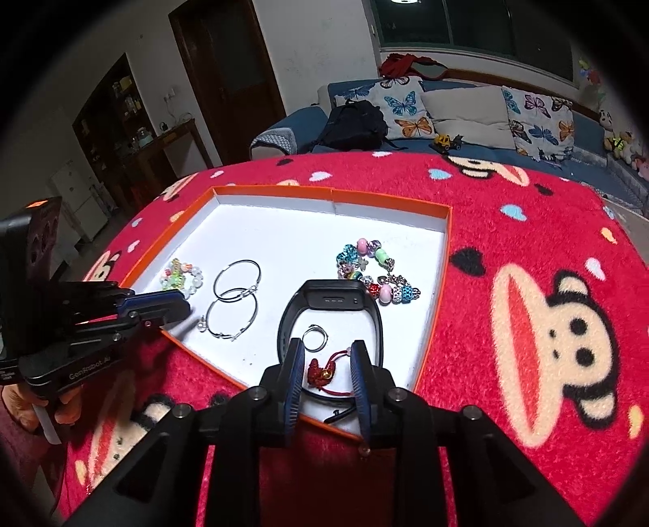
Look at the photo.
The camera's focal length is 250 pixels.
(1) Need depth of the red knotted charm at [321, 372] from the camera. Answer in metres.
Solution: roughly 0.138 metres
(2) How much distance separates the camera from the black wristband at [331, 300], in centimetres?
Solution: roughly 16.5 centimetres
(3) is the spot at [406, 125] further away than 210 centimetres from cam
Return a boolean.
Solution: false
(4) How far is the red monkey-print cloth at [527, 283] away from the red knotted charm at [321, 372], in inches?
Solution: roughly 6.7 inches
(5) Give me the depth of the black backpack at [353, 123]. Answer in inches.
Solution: roughly 46.4 inches
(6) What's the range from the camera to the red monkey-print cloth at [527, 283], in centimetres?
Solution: roughly 15.0 centimetres
